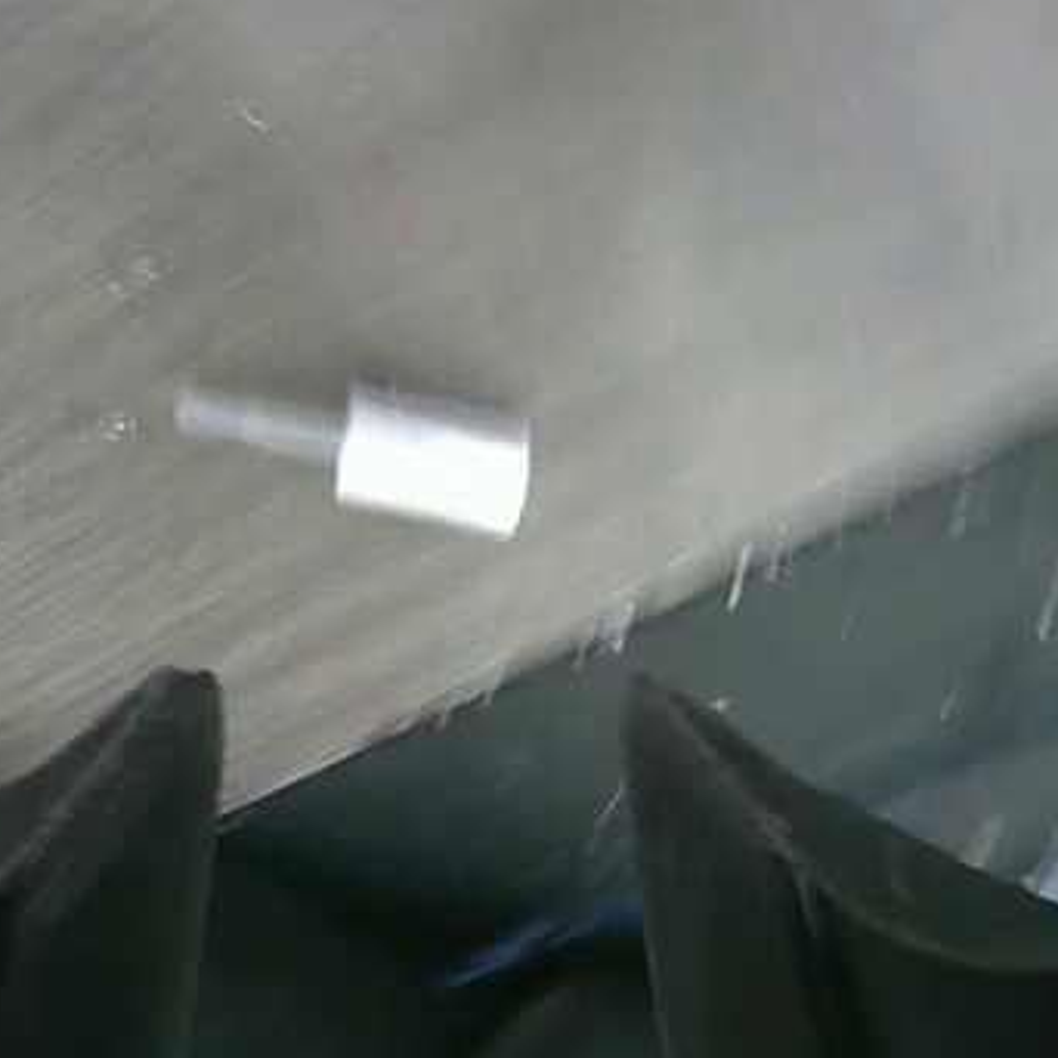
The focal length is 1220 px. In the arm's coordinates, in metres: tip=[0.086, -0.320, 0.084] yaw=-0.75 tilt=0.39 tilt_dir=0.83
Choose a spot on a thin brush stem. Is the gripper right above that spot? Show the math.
Thin brush stem: at (264, 425)
Going straight down, the gripper lands at: (425, 480)
Gap right in the picture ≈ -0.027 m
Gap up in the picture ≈ 0.007 m
Picture right, in the arm's axes = (cos(yaw), sin(yaw)) = (cos(-0.75), sin(-0.75)) = (0.732, -0.682)
Picture up, in the arm's axes = (-sin(yaw), cos(yaw)) = (0.682, 0.732)
Move = gap right × picture right + gap up × picture up = -0.027 × (0.732, -0.682) + 0.007 × (0.682, 0.732) = (-0.015, 0.024) m
New position = tip + move = (0.086, -0.320) + (-0.015, 0.024) = (0.071, -0.296) m
Distance to move = √((-0.015)² + 0.024²) = 0.028 m
Lined up (within 0.02 m)? 0.028 ≥ 0.02, so no
